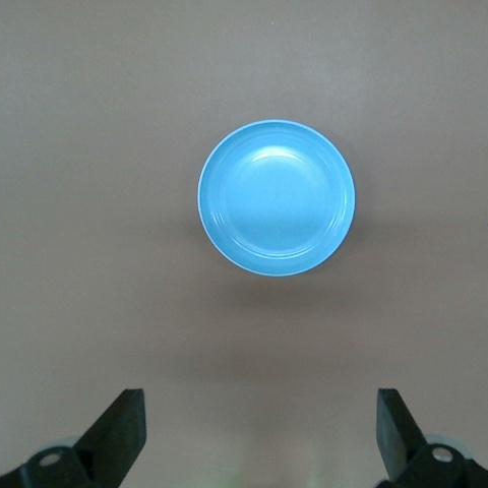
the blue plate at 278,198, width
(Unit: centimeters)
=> Approx. 19.5 centimeters.
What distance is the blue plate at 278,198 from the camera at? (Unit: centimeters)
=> Approx. 51.1 centimeters.
